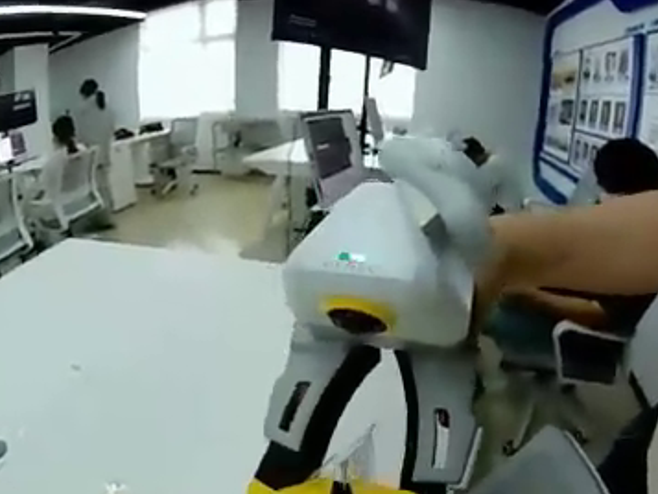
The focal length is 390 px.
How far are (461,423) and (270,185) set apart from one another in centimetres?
495.2

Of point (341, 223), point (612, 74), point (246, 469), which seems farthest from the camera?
point (612, 74)

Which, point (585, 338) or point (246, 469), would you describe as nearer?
point (246, 469)

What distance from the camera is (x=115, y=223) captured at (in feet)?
12.010

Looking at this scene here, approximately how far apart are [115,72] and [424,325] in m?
6.572

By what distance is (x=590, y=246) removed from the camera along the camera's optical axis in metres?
0.224

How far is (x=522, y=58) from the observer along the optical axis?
12.456ft

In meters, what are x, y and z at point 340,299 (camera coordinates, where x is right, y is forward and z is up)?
(0.004, 0.134, -0.018)

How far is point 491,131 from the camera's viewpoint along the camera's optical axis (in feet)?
13.892

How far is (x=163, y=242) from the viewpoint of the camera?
10.425ft

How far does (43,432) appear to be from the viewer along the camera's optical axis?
405 millimetres

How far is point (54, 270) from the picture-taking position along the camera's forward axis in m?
0.896

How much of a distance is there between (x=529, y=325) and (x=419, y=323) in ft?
3.704

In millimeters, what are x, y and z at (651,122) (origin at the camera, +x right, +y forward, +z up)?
(1795, 1567, 787)

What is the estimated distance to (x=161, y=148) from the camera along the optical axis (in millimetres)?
4638

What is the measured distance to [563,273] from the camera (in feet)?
0.766

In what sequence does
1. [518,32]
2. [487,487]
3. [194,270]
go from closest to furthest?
[487,487] → [194,270] → [518,32]

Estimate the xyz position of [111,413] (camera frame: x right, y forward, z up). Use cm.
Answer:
(-31.7, 46.1, -22.8)

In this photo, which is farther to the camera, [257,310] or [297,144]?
[297,144]

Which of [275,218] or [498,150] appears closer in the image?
[275,218]

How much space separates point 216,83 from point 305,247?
18.213 feet

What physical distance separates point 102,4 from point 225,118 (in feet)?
8.094

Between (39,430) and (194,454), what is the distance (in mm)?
258
